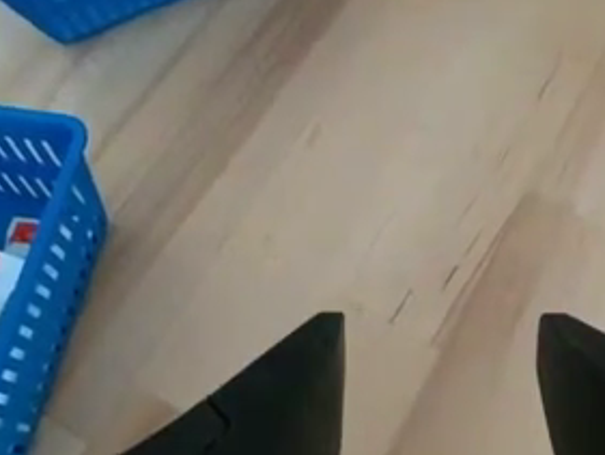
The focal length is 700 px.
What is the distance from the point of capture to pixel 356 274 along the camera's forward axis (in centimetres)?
26.4

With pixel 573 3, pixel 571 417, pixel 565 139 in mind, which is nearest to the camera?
pixel 571 417

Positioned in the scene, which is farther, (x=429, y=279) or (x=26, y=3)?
(x=26, y=3)

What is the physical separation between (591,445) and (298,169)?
0.21 m

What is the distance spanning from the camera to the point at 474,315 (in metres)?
0.25

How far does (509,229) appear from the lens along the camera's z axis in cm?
26.2

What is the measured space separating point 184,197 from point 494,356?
0.14 metres

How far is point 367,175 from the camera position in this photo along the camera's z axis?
0.914 feet

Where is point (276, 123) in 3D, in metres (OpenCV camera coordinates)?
(-0.010, -0.043, 0.293)

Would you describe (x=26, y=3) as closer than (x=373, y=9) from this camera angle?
Yes

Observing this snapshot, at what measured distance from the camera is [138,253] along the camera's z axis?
28.0 centimetres

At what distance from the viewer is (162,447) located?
6.8cm

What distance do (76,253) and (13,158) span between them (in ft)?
0.13

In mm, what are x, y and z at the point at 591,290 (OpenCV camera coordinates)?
(107, 23, 249)

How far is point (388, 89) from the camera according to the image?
0.29 meters

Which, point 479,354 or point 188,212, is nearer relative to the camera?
point 479,354

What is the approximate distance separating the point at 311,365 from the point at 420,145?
0.676 feet

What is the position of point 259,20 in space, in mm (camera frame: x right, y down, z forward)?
(-18, -92, 314)

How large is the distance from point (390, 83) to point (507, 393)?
0.445 feet

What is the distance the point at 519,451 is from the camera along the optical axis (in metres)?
0.23

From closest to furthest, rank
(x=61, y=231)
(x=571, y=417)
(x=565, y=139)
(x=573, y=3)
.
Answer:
(x=571, y=417), (x=61, y=231), (x=565, y=139), (x=573, y=3)

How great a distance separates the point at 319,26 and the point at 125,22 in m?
0.09

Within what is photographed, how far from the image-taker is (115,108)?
306 millimetres
